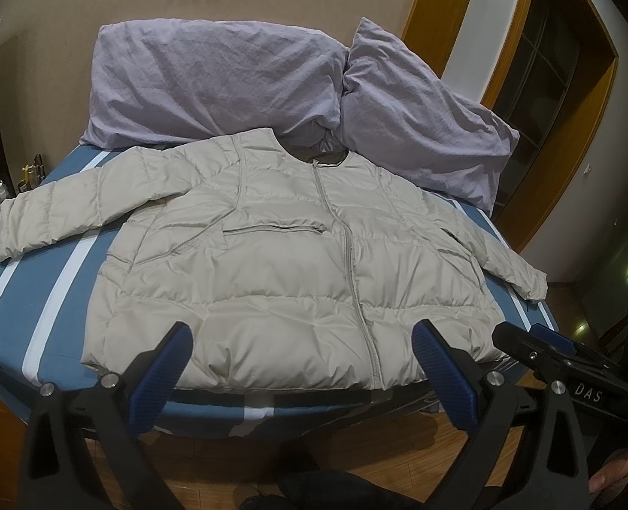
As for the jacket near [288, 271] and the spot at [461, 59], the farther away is the spot at [461, 59].
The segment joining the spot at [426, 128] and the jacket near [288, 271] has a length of 52.7 centimeters.
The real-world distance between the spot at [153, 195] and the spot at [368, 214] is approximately 32.3 centimeters.
